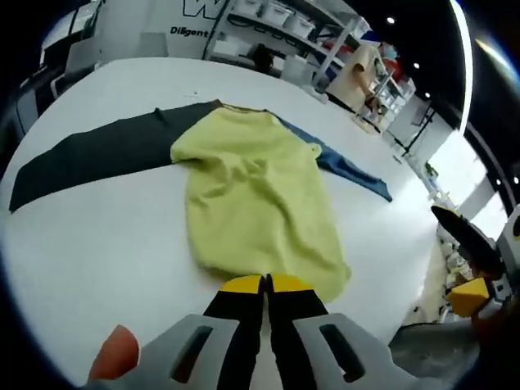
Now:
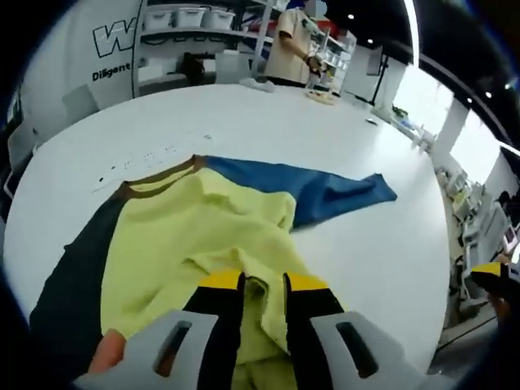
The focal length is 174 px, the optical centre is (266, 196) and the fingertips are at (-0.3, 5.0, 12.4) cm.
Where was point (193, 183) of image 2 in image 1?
[266, 116]
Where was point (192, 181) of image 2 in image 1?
[265, 115]
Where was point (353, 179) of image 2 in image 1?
[362, 170]
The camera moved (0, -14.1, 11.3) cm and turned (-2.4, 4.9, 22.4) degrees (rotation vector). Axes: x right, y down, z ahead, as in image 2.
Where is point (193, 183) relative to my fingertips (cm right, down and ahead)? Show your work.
Same point in image 1: (266, 116)
Lens distortion: too large to triangulate
Depth ≈ 20.4 cm
Right of the camera ≈ -9.0 cm
Down from the camera ≈ -1.7 cm
Offset = (right, down, depth) - fingertips = (-9.0, -1.7, 20.4) - (-0.3, 5.0, 12.4) = (-8.7, -6.7, 8.0) cm
Is that point where the fingertips would close? no
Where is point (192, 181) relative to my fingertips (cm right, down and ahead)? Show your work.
Same point in image 1: (265, 115)
Lens distortion: too large to triangulate
Depth ≈ 20.5 cm
Right of the camera ≈ -9.2 cm
Down from the camera ≈ -1.9 cm
Offset = (right, down, depth) - fingertips = (-9.2, -1.9, 20.5) - (-0.3, 5.0, 12.4) = (-8.9, -6.9, 8.1) cm
Is that point where the fingertips would close? no
